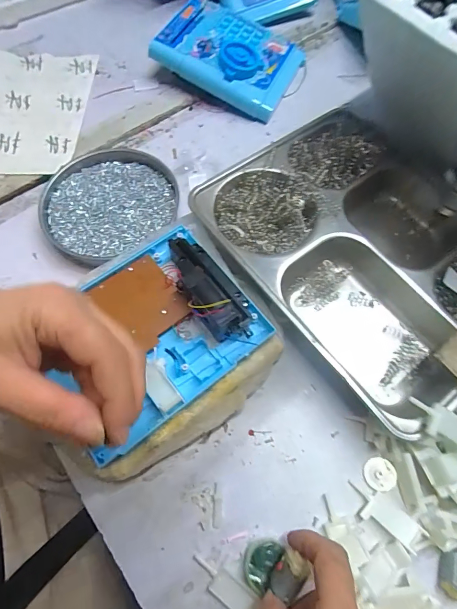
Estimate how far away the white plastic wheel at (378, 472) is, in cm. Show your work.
Opposite edges: (380, 457), (380, 492)
Actual size ≈ 2.8 cm
Size in the image = 492 − 457 = 35 px
Focal length ≈ 360 px
Distance from the camera = focal length × actual size ÷ size in the image = 360 × 2.8 ÷ 35 = 28.8 cm
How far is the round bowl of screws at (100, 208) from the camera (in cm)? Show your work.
Opposite edges: (44, 234), (170, 170)
Actual size ≈ 14.8 cm
Size in the image = √((170 − 44)² + (234 − 170)²) = 141 px
Distance from the camera = focal length × actual size ÷ size in the image = 360 × 14.8 ÷ 141 = 37.8 cm
